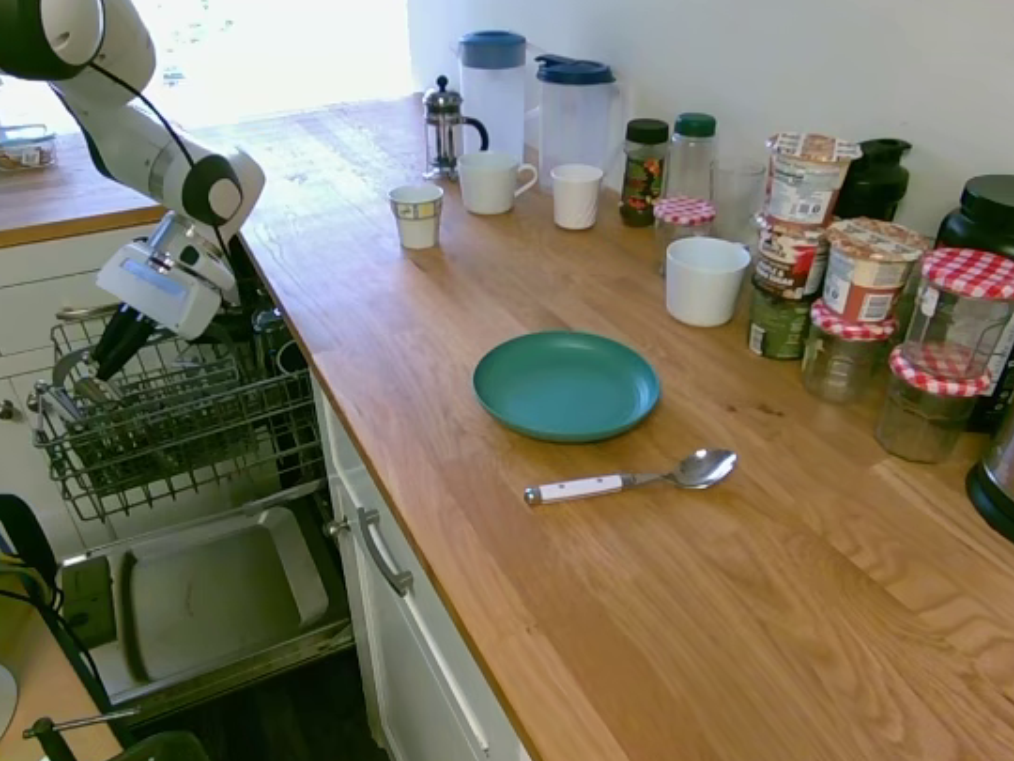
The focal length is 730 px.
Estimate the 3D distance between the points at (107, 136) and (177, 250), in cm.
15.3
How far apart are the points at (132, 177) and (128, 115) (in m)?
0.074
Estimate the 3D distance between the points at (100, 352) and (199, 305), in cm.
15.6
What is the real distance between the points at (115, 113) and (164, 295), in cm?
22.4
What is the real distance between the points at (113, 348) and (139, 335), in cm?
3.6
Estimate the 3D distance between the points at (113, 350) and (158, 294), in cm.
9.4
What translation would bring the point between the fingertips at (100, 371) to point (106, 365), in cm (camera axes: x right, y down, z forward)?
1.4, -0.7, -1.2
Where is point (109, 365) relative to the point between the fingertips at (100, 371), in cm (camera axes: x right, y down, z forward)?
1.7, -0.7, -0.8
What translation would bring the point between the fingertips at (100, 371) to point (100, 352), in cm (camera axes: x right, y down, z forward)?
0.1, -2.5, -0.2
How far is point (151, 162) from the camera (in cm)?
87.8
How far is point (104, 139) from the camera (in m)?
0.877
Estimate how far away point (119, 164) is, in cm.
89.1
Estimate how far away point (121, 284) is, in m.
0.988
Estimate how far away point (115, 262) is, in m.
1.012
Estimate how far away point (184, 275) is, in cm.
93.3
